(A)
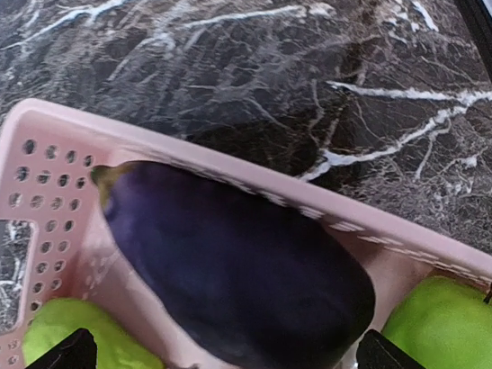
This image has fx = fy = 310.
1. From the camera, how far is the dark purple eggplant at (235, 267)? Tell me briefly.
Its depth is about 11 centimeters.
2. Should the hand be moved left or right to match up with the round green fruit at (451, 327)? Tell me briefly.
From what I can see, right.
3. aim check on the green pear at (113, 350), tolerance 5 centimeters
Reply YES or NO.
NO
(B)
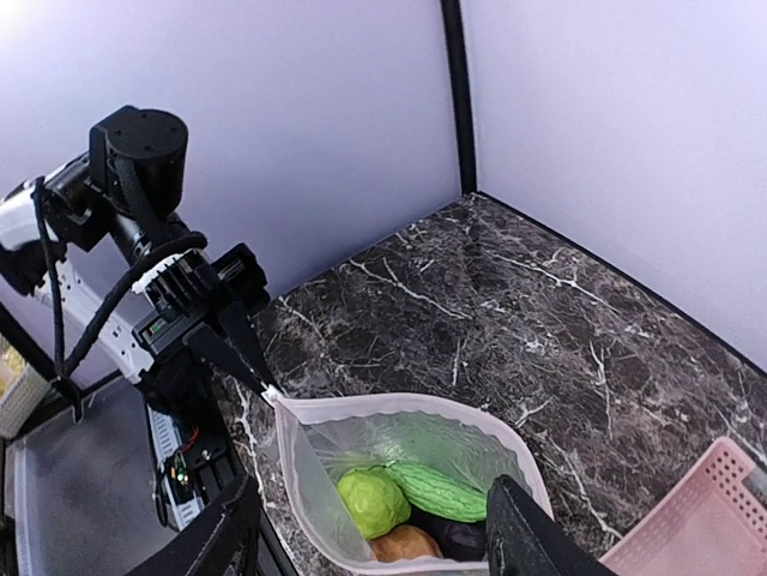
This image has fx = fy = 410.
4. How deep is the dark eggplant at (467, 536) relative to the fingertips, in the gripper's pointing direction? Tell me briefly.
Estimated 16 centimeters.
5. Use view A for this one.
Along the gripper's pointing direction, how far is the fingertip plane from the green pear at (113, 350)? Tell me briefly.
4 centimeters forward.
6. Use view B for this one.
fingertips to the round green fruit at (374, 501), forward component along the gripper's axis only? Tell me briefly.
Roughly 17 centimeters ahead of the tips.
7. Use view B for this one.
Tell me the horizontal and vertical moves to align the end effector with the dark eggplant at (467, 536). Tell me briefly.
The move is 10 centimeters right and 31 centimeters down.
